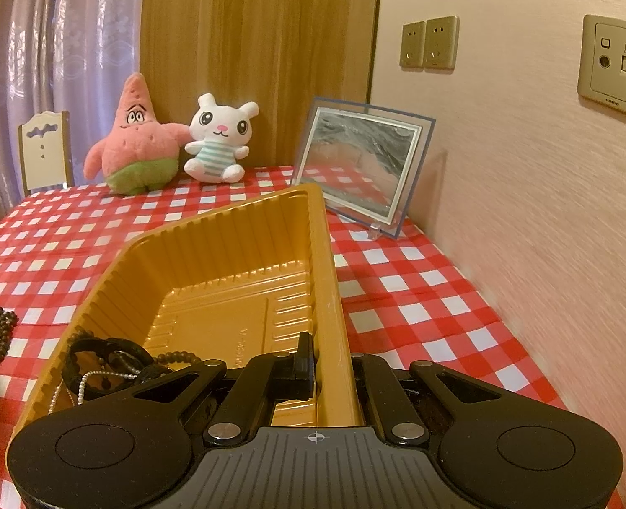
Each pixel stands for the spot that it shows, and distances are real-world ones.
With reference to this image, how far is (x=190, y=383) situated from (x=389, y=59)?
2.113 ft

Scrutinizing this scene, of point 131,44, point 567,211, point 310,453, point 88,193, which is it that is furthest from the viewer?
point 131,44

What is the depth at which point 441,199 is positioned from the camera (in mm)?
422

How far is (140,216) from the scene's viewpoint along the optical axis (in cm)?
46.2

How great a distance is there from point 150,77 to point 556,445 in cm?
73.4

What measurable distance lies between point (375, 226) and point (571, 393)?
12.93 inches

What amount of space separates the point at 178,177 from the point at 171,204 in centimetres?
13.3

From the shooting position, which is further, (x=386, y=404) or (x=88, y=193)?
(x=88, y=193)

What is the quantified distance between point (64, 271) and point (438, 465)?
1.511 feet

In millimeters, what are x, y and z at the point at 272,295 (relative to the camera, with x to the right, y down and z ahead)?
(-31, 31, 236)

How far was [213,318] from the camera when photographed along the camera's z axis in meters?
0.230

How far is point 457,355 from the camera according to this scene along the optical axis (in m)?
0.256

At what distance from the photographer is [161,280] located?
27.4 centimetres

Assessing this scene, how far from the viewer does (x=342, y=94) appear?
624 mm

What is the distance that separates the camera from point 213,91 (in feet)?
1.850

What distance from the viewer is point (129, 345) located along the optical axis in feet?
0.590

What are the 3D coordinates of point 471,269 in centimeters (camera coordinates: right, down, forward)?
(20.0, 1.8, 36.0)

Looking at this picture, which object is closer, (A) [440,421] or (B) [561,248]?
(A) [440,421]

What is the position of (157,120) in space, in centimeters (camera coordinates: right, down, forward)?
(-32.8, -28.6, 56.1)

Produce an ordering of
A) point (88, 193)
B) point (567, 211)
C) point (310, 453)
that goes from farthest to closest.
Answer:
point (88, 193)
point (567, 211)
point (310, 453)

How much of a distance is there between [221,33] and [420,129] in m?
0.452

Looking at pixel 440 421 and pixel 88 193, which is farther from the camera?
pixel 88 193

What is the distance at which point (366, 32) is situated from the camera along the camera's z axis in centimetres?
55.1
